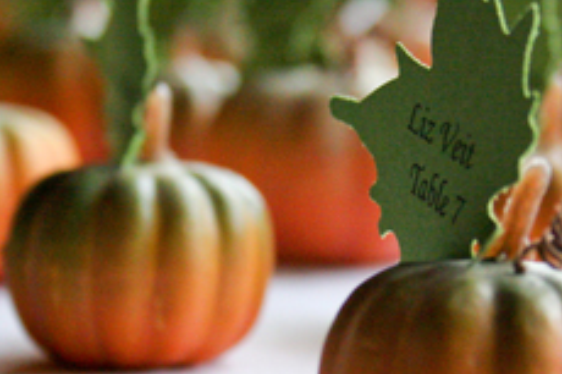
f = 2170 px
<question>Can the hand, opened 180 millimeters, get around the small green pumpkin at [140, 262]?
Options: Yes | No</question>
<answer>Yes</answer>
